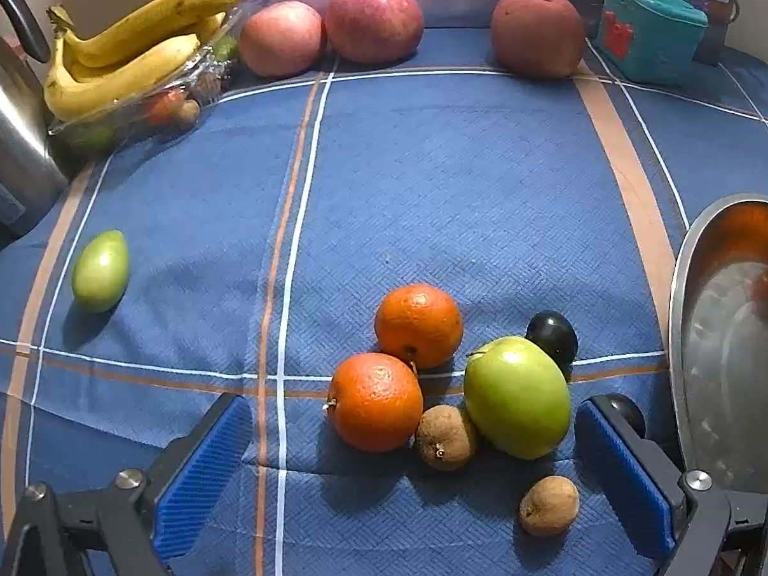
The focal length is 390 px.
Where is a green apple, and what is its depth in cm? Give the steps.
Location: (516, 397)
Opposite edges: (479, 432), (555, 363)
Apparent size = √((555 − 479)² + (432 − 363)²) = 103 px
Physical size ≈ 3.8 cm
Depth = focal length × physical size / apparent size = 390 × 3.8 / 103 = 14.4 cm
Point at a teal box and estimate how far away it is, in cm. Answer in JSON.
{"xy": [651, 31], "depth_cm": 22.4}
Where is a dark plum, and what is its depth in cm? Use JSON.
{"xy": [552, 336], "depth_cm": 15.9}
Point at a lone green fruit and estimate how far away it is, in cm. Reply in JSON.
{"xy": [99, 271], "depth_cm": 17.7}
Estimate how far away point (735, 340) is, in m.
0.168
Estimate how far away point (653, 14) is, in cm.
20.9
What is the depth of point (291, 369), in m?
0.176
